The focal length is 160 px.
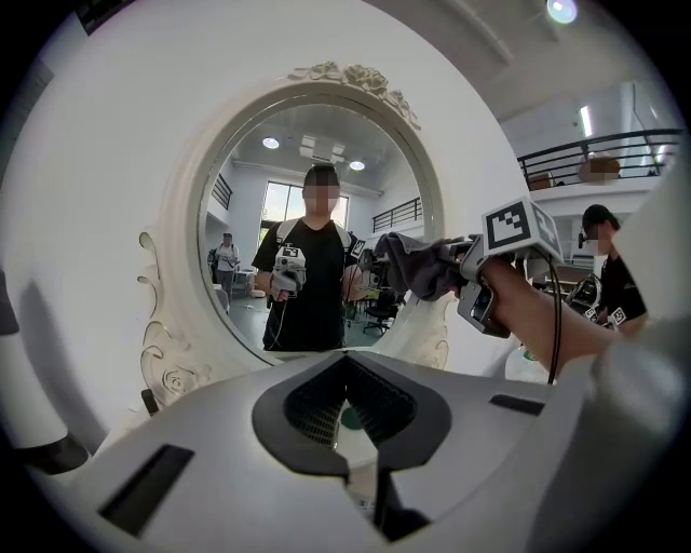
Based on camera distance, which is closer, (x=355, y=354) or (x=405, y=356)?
(x=355, y=354)

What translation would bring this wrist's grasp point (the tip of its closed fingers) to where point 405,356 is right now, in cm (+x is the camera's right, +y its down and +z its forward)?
(11.8, 11.9, 19.8)

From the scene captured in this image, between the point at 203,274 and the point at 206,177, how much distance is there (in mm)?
149

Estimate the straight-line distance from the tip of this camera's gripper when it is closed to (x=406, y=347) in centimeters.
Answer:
25.1

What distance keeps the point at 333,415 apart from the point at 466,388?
82mm

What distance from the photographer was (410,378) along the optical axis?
0.07 metres

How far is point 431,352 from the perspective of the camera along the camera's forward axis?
1.122 ft

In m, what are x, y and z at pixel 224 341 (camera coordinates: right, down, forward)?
(-0.171, 0.096, 0.190)

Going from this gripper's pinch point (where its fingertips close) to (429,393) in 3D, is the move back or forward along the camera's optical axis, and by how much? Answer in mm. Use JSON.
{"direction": "back", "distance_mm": 56}

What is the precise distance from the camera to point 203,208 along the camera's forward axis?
19.7 cm

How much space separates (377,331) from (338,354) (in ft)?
11.11

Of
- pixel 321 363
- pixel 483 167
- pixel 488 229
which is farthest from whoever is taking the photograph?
pixel 483 167

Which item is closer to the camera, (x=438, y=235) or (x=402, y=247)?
(x=402, y=247)

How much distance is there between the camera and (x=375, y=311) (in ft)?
10.56

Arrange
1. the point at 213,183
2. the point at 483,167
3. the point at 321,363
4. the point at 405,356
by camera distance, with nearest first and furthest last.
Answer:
the point at 321,363 < the point at 213,183 < the point at 405,356 < the point at 483,167

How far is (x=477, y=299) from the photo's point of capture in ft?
0.58

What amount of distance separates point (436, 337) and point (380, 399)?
35.3 centimetres

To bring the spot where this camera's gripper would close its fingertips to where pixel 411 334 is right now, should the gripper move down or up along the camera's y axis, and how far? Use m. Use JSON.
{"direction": "down", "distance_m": 0.073}

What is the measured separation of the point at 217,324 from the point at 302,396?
0.21 metres

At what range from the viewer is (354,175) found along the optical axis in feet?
17.73

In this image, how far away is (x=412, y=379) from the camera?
6.6cm

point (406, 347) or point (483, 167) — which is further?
point (483, 167)

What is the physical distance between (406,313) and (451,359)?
0.704ft

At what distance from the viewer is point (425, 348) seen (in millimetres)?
337

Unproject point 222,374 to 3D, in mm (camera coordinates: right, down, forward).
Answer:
(-180, 148, 185)

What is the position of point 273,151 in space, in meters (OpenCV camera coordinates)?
(-2.413, -4.167, 4.510)

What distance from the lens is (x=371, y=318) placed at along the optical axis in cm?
333.1
